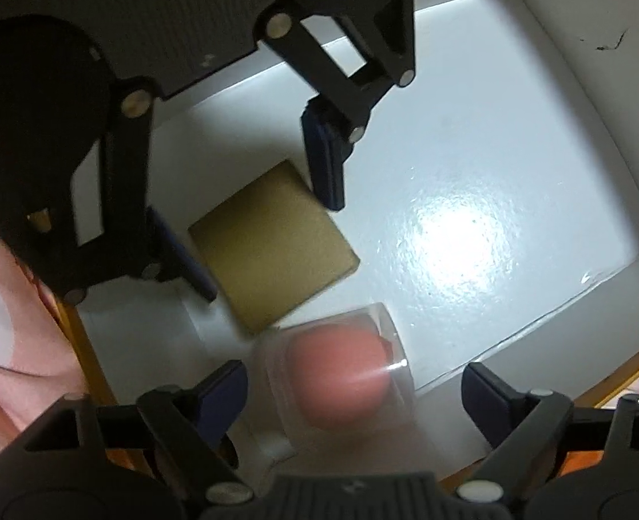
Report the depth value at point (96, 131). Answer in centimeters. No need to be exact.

Measured from the camera, point (96, 131) is 9 cm away.

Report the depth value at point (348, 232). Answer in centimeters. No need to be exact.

Measured from the camera, point (348, 232) is 22 cm away.

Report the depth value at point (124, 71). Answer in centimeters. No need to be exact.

Measured from the camera, point (124, 71) is 8 cm away.

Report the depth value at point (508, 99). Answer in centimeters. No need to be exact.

Measured from the camera, point (508, 99) is 23 cm away.

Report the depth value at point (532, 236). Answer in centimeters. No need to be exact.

Measured from the camera, point (532, 236) is 22 cm away.

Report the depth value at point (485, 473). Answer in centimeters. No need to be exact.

Measured from the camera, point (485, 473) is 6 cm away.

